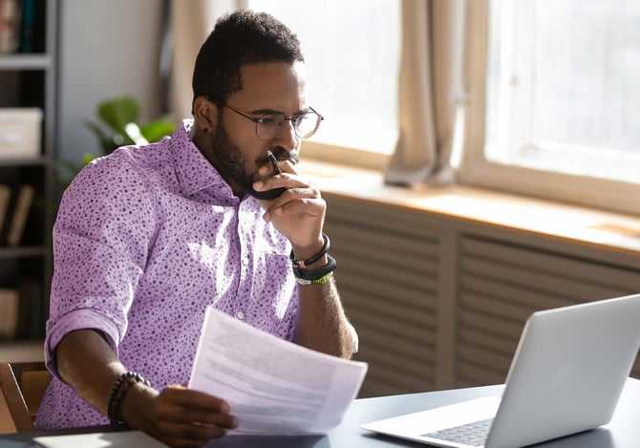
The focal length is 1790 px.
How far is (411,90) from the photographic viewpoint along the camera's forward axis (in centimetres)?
591

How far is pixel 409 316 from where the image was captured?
18.5 ft

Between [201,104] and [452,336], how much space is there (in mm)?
2340

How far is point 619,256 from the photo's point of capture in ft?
15.4

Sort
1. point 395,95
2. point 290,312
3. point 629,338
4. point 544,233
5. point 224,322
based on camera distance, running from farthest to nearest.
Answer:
point 395,95 → point 544,233 → point 290,312 → point 629,338 → point 224,322

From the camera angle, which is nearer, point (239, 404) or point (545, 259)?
point (239, 404)

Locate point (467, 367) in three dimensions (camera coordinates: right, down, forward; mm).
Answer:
(447, 434, 5419)

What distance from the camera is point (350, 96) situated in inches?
269

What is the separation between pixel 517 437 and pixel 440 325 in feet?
9.87

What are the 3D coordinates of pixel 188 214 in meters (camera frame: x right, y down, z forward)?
(-0.23, -0.02, 3.19)

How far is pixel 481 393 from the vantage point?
3.01m

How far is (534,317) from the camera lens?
7.64ft

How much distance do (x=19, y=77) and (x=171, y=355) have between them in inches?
165

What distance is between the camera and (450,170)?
599cm

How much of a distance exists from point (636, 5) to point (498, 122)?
85 cm

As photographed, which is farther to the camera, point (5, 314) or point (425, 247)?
point (5, 314)

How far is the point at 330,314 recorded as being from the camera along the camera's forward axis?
3.33 metres

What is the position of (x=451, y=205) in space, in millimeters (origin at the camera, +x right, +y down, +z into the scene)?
(407, -56, 5538)

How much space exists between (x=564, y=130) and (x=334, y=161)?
135 centimetres

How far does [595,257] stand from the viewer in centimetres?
479

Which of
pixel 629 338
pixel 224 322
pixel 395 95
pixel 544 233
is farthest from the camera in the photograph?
pixel 395 95

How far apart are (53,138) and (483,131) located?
1.89 m
